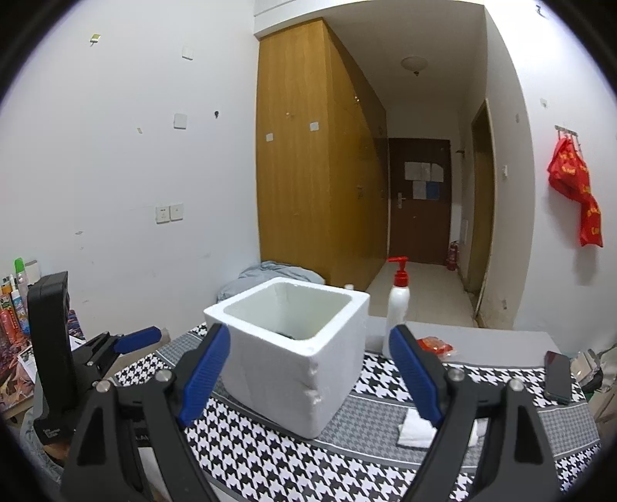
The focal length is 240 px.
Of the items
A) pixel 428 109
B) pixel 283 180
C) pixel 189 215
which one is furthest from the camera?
pixel 428 109

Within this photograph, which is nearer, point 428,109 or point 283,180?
point 283,180

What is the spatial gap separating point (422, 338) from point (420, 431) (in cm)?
24.4

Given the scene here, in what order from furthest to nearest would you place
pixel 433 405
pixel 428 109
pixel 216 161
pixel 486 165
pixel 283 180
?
pixel 428 109 → pixel 486 165 → pixel 283 180 → pixel 216 161 → pixel 433 405

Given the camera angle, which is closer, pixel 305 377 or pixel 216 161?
pixel 305 377

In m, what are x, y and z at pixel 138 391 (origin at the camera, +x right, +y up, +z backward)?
(-0.063, -0.047, -0.060)

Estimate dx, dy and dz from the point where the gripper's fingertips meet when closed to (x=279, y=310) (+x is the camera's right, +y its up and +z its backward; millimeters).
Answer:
(-54, -50, -290)

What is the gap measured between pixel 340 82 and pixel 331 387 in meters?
1.982

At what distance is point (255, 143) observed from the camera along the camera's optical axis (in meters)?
1.597

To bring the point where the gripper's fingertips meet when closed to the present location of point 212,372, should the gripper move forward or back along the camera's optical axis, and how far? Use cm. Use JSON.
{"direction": "back", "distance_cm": 4.1}

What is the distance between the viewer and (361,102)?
6.471 feet

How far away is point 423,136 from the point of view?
3083 mm

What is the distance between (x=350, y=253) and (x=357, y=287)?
1.513 ft

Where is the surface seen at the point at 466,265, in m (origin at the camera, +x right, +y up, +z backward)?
(2.008, -0.029, -2.526)

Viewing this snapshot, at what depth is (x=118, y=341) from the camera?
17.2 centimetres

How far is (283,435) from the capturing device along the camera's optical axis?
26.5cm

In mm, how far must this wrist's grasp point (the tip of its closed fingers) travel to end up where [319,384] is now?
143

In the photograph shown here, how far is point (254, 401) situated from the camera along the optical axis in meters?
0.294

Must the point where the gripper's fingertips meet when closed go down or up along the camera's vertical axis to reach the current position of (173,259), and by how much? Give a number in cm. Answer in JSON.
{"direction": "up", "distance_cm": 5.6}

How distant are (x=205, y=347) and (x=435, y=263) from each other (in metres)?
4.046

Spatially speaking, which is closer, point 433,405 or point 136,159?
point 433,405

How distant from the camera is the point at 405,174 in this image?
340.6 centimetres

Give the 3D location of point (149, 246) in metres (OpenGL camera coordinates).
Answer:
(-0.807, 0.084, -1.002)

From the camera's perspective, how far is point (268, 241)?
177.4 centimetres

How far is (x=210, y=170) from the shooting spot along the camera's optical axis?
1.284 metres

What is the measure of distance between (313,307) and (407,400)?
226 mm

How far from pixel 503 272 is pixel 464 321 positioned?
70.0 cm
